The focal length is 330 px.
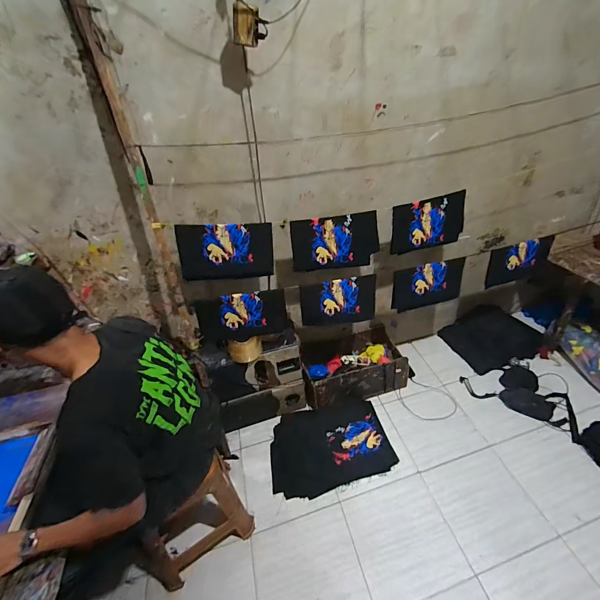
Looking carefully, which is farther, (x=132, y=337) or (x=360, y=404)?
(x=360, y=404)

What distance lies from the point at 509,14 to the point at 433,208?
87.6cm

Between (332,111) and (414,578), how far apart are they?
1.927 m

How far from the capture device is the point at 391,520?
146.7cm

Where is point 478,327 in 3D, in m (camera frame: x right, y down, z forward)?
(1.325, 0.197, 2.304)

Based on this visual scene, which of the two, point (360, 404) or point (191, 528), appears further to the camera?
point (360, 404)

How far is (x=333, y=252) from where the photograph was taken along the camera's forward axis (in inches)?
60.09

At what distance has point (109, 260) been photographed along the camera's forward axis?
157.4cm

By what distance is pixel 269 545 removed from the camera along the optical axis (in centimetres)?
145.9

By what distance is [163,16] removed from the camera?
3.493ft

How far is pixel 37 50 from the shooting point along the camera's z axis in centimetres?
109.2

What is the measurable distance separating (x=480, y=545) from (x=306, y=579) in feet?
2.483

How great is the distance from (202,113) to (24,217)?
2.701 ft

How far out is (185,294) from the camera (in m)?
1.485

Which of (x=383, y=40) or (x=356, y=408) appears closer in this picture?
(x=383, y=40)

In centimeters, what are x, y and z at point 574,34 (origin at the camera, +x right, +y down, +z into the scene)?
(140.3, -135.5, 153.1)

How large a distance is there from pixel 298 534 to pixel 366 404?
787mm

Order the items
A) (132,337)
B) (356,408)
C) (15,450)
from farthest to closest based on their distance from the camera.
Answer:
(356,408) → (15,450) → (132,337)

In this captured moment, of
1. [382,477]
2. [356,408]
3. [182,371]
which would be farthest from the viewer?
[356,408]

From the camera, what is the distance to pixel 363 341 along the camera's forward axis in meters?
2.210

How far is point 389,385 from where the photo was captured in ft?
6.631

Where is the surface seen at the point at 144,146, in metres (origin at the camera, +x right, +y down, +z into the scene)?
(-0.550, -0.554, 1.211)

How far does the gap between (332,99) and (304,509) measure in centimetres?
185.2
